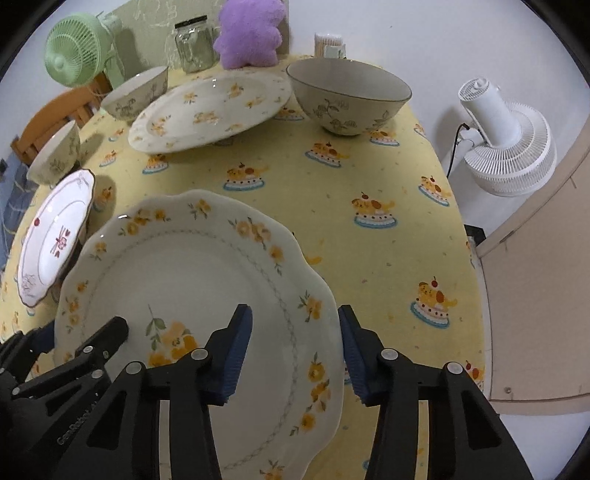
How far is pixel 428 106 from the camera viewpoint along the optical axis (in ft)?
1.439

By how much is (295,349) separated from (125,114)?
0.369 meters

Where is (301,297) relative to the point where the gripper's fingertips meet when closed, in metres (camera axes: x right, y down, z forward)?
(0.003, -0.014, -0.012)

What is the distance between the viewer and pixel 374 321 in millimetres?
137

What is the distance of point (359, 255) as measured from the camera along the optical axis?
0.516 ft

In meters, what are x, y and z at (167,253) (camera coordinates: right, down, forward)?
(-0.091, 0.000, 0.146)

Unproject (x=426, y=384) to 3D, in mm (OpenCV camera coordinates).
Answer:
(48, 47, 62)

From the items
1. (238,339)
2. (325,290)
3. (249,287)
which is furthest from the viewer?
(249,287)

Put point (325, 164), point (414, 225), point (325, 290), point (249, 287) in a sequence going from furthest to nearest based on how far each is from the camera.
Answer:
point (325, 164)
point (414, 225)
point (249, 287)
point (325, 290)

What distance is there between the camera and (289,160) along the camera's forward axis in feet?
0.652

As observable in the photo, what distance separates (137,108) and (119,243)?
0.774 feet

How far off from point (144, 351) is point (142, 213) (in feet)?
0.323

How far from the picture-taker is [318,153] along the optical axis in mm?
203

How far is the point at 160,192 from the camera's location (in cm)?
18.6

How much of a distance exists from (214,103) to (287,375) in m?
0.320

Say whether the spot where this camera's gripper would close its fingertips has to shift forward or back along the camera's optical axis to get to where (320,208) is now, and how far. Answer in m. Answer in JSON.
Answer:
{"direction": "forward", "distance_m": 0.045}

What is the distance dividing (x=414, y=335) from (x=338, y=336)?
0.070 meters

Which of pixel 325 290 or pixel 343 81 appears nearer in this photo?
pixel 325 290

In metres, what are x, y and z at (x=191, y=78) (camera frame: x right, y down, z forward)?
(-0.205, -0.350, 0.321)

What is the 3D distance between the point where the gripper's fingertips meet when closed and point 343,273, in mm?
46

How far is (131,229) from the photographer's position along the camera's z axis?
139 mm

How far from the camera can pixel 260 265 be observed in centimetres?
13.4

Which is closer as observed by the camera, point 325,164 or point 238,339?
point 238,339

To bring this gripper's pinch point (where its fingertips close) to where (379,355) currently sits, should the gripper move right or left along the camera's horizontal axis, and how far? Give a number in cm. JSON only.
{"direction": "right", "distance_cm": 3.1}

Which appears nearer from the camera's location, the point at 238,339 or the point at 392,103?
the point at 238,339

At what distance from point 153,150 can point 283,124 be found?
0.142 m

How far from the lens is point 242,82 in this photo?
0.246 metres
